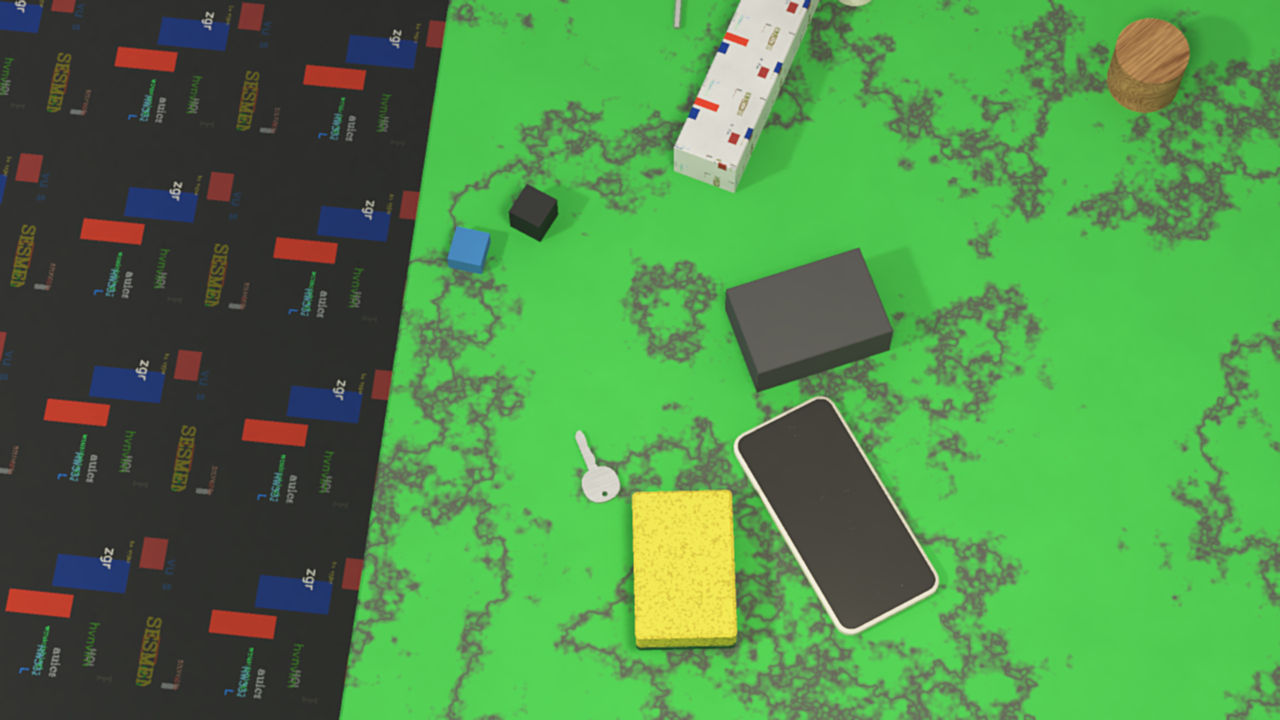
From the viewpoint of this photo, the phone at column 836, row 516 is 6.3 ft away.
The camera sees the cube at column 533, row 212 at a depth of 6.5 ft.
The key at column 597, row 476 lies at roughly 6.3 ft from the camera.
